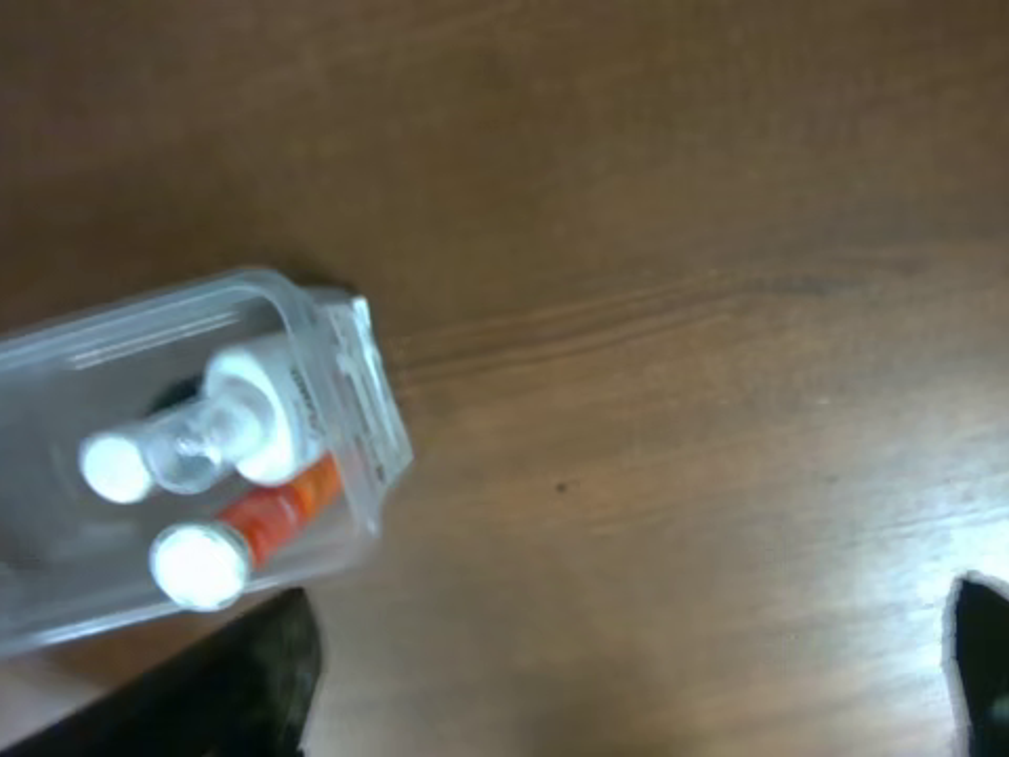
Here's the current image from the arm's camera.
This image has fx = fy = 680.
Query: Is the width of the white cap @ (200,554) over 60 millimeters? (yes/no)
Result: No
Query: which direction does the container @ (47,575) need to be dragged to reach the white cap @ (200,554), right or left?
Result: Right
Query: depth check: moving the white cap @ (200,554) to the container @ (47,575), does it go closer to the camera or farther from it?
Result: Farther
